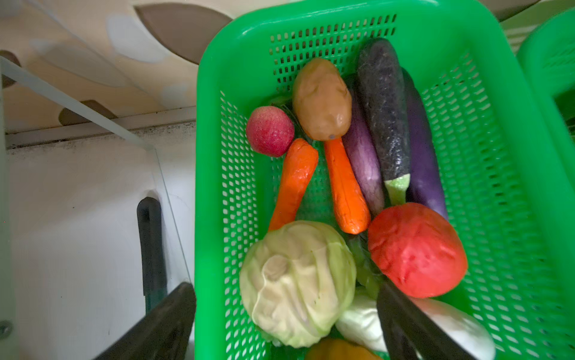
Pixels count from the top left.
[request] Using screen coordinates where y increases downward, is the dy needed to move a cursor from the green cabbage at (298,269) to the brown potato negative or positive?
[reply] negative
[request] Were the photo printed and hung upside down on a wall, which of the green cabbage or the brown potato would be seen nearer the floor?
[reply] the brown potato
